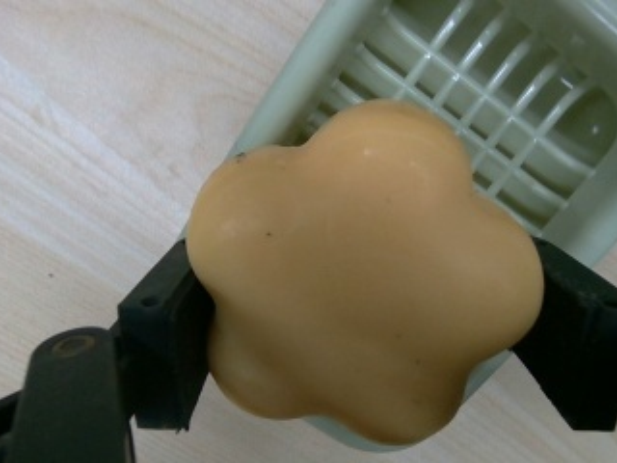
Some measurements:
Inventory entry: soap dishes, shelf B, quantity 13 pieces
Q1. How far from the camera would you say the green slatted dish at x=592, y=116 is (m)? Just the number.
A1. 0.116

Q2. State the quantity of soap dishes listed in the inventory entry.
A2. The entry lists 13 pieces.

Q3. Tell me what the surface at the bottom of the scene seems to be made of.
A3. Pale wood or wood-look laminate.

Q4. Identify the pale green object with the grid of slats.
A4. A plastic soap dish or tray.

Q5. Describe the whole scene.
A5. A smooth orange-tan object with rounded, flower-like lobes sits between two black gripper fingers. Behind it is a pale green plastic dish with a slatted grid, resting on a light wood-grain surface.

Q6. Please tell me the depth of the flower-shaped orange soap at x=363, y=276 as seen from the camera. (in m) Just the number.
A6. 0.065

